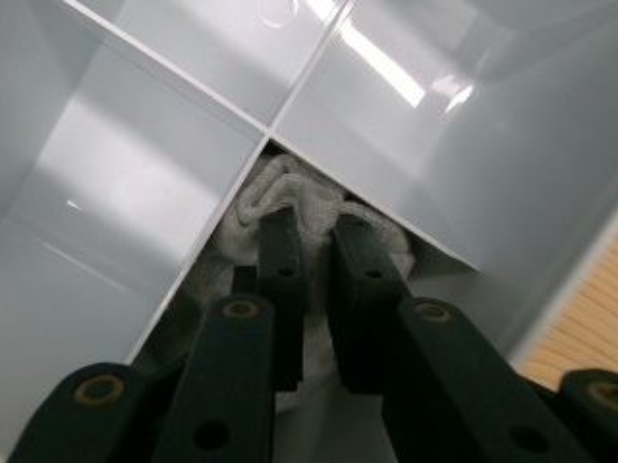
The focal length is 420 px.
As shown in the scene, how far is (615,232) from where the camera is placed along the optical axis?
0.081m

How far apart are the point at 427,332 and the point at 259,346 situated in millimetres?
26

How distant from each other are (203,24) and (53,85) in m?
0.051

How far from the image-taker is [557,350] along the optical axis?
0.178 meters

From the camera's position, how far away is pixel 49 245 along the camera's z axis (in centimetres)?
13.9

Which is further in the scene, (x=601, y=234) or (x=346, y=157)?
(x=346, y=157)

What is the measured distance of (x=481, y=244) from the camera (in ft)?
0.363

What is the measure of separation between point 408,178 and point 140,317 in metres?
0.105

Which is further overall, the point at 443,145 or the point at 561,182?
the point at 443,145

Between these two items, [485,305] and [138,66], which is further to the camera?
[138,66]

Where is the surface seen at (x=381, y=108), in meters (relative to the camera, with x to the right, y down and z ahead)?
(0.025, -0.043, 0.148)

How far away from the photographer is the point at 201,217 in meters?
0.146

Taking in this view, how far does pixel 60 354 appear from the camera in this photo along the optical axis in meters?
0.103

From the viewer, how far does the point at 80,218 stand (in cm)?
14.0

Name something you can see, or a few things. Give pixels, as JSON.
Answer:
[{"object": "crumpled grey-white cloth", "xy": [277, 193]}]

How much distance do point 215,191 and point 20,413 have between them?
86 mm

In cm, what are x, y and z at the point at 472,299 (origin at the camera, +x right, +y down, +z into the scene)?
(3.8, 1.6, 10.1)

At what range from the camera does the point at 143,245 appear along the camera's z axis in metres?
0.144
